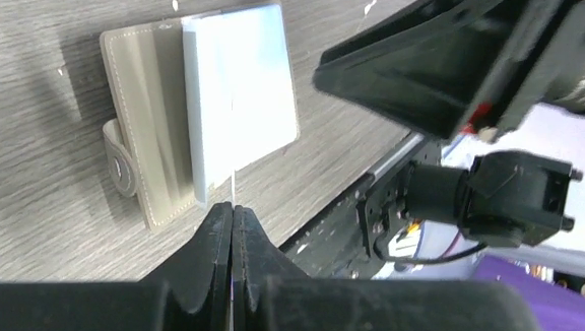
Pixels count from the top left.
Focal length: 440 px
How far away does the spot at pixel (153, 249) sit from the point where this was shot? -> 249mm.
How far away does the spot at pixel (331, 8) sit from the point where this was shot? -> 372mm.
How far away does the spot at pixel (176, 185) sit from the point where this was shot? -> 234mm.
